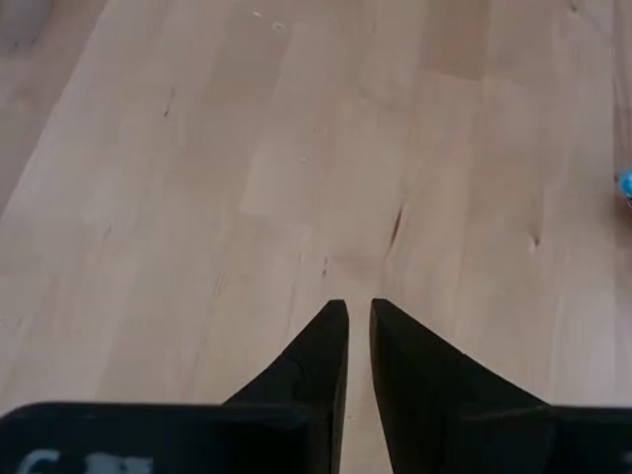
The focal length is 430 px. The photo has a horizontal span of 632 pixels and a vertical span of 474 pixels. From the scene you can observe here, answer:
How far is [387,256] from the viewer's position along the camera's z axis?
0.860 ft

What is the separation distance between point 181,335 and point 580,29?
14.21 inches

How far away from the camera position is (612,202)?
280mm

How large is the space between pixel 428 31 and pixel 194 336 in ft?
0.887

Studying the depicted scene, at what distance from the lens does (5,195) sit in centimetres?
26.5

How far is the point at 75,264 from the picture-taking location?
25.3cm

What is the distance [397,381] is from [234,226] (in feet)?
0.657

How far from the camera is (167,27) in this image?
312mm

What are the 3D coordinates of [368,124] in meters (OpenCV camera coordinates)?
(0.036, -0.076, 0.292)

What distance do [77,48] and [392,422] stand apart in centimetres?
33.3

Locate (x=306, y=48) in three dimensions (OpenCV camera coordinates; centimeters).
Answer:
(-0.7, -13.6, 31.0)

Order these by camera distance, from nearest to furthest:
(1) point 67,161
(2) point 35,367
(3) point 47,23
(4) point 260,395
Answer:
(4) point 260,395 < (2) point 35,367 < (1) point 67,161 < (3) point 47,23

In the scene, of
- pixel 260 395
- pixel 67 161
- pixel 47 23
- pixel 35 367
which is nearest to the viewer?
pixel 260 395

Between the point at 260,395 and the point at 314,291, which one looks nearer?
the point at 260,395

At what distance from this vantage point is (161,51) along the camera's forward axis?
0.999 feet

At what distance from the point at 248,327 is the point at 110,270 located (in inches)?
3.51

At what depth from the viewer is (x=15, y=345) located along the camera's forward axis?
236 millimetres

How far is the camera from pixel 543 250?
0.268 metres

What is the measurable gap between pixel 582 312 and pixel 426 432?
24.0cm

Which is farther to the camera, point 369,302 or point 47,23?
point 47,23

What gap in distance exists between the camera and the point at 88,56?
0.987 feet

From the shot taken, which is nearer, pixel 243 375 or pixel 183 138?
pixel 243 375

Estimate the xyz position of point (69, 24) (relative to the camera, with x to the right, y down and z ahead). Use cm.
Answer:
(-17.8, -15.4, 30.9)
